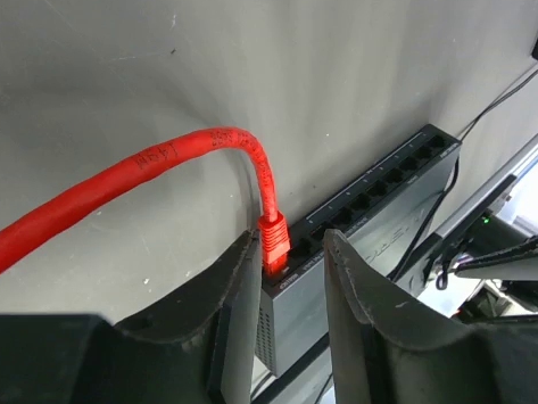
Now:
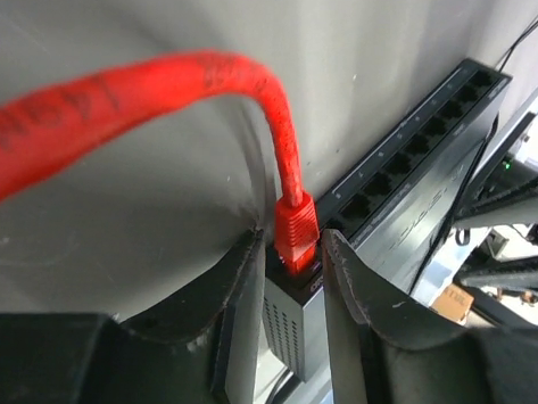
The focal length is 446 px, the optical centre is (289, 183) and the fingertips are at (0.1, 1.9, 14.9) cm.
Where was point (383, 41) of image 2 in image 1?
[350, 111]
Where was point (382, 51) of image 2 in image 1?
[349, 118]
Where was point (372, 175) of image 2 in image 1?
[339, 209]
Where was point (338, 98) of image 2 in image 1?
[314, 149]
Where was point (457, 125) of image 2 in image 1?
[411, 176]
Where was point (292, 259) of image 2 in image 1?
[268, 262]
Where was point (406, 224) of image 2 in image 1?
[368, 252]
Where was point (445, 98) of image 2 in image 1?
[405, 154]
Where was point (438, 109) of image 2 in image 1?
[399, 162]
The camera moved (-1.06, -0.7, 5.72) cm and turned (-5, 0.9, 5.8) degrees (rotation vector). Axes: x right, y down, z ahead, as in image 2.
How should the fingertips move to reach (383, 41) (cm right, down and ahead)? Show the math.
Same point in image 1: (350, 111)
Lens distortion: small
With the camera's turn undone = (350, 111) rotated by (5, -0.9, -5.8) degrees = (334, 65)
Parallax in x = 334 - 383 = -49 px
Pixels from centre = 334 - 289 = 45 px
Depth = (focal length * move right - pixels from centre * move ahead) / parallax = (446 * (-1.06) - 45 * 5.72) / (-49) = (-472.76 - 257.4) / (-49) = -730.16 / (-49) = 14.9 cm
Right of the camera = (x - centre x) * depth / focal length = (383 - 289) * 14.9 / 446 = 3.1 cm
Down from the camera = (y - centre y) * depth / focal length = (41 - 183) * 14.9 / 446 = -4.7 cm
From the fingertips = (right, down, depth) - fingertips = (3.1, -4.7, 14.9) - (0.1, 1.9, 14.9) = (3.0, -6.6, 0.0) cm
Between the fingers? no
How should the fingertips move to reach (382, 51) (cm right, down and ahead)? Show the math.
Same point in image 1: (349, 118)
Lens distortion: small
With the camera's turn undone = (349, 118) rotated by (5, -0.9, -5.8) degrees = (334, 72)
Parallax in x = 334 - 382 = -48 px
Pixels from centre = 334 - 289 = 45 px
Depth = (focal length * move right - pixels from centre * move ahead) / parallax = (446 * (-1.06) - 45 * 5.72) / (-48) = (-472.76 - 257.4) / (-48) = -730.16 / (-48) = 15.2 cm
Right of the camera = (x - centre x) * depth / focal length = (382 - 289) * 15.2 / 446 = 3.2 cm
Down from the camera = (y - centre y) * depth / focal length = (51 - 183) * 15.2 / 446 = -4.5 cm
From the fingertips = (right, down, depth) - fingertips = (3.2, -4.5, 15.2) - (0.1, 1.9, 14.9) = (3.1, -6.4, 0.3) cm
Between the fingers? no
